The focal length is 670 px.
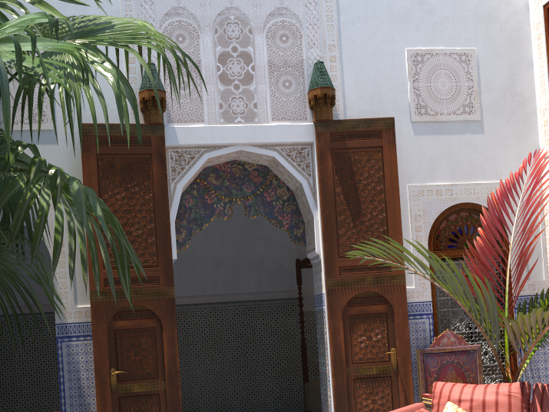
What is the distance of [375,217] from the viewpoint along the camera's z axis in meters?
4.93

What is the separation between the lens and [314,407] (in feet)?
22.3

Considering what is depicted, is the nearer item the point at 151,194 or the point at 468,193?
the point at 151,194

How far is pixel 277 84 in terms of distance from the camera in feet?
16.7

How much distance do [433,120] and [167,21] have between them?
207 centimetres

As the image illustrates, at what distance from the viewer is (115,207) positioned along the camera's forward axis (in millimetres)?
4573

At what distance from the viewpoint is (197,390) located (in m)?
7.20

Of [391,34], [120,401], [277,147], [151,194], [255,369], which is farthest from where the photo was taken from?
[255,369]

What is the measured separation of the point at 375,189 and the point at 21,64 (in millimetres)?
2904

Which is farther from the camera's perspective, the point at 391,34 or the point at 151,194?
the point at 391,34

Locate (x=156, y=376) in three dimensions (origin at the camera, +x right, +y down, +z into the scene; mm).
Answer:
(-802, 1147, 4429)

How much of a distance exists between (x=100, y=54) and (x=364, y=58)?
2.38 m

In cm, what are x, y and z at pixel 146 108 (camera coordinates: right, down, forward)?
(-89, -66, 477)

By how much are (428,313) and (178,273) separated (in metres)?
3.28

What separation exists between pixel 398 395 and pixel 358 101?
2.17m

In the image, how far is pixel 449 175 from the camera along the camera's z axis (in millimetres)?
5227

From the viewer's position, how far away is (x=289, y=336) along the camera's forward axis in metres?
7.53

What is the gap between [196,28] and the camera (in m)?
5.04

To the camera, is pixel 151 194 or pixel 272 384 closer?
pixel 151 194

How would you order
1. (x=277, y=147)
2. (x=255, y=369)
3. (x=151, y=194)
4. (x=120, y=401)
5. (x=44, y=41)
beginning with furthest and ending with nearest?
(x=255, y=369) → (x=277, y=147) → (x=151, y=194) → (x=120, y=401) → (x=44, y=41)

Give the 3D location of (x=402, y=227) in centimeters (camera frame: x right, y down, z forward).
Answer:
(94, 17, 507)

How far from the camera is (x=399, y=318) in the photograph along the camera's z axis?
4.81 meters

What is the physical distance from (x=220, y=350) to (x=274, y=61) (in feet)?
11.4
